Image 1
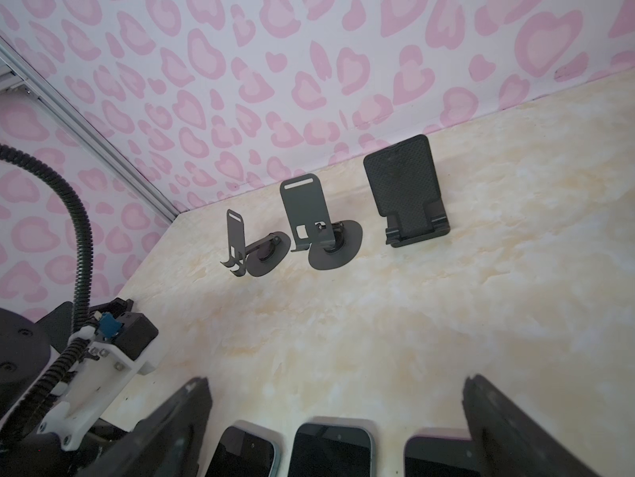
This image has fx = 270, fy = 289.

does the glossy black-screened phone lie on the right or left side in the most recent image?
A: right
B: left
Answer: A
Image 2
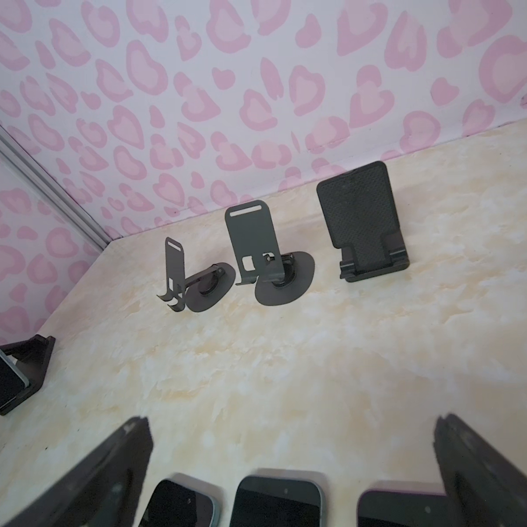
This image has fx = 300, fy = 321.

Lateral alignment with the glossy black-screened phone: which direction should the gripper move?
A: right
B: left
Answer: B
